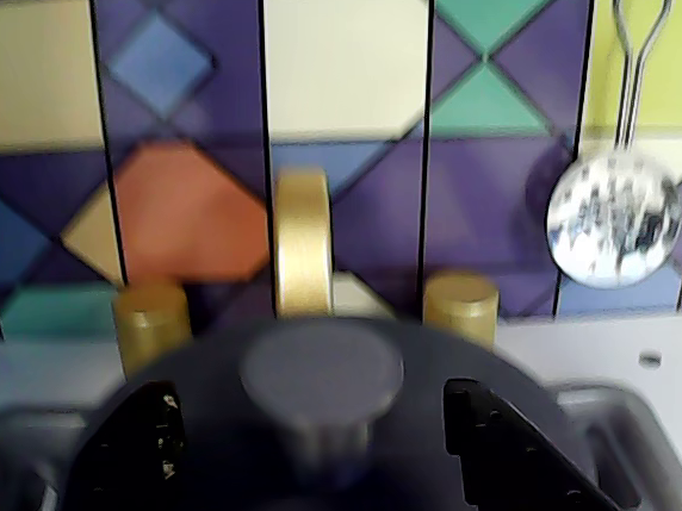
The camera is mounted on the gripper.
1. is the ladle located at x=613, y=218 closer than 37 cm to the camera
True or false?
True
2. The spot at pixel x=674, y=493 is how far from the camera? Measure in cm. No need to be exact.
It's about 23 cm away.
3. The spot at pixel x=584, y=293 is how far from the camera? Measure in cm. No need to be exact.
Looks like 32 cm.
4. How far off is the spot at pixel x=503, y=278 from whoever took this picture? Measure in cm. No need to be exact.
Its depth is about 32 cm.
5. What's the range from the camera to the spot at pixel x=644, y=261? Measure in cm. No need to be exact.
The spot at pixel x=644, y=261 sits about 29 cm away.
